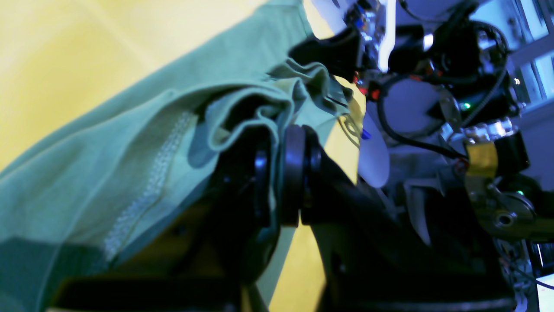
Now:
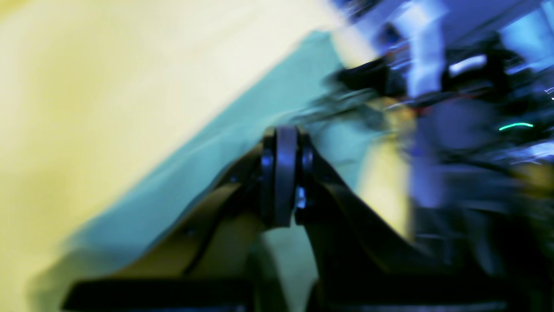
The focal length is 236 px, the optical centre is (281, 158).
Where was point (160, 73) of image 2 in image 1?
[45, 17]
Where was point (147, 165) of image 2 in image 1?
[16, 146]
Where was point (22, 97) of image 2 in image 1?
out of view
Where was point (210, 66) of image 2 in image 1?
[128, 16]
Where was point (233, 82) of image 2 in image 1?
[162, 40]
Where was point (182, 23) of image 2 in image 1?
out of view
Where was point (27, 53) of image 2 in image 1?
out of view
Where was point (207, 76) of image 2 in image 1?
[123, 28]
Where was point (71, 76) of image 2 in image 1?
out of view
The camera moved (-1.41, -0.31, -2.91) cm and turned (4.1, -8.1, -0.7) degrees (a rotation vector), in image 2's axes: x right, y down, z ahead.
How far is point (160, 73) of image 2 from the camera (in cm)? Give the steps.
Same point in image 1: (45, 17)
Lens distortion: too large to triangulate
Depth by eye ~ 15.9 cm
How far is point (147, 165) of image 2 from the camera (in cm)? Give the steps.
Same point in image 1: (16, 146)
Lens distortion: too large to triangulate
Depth by eye ~ 13.3 cm
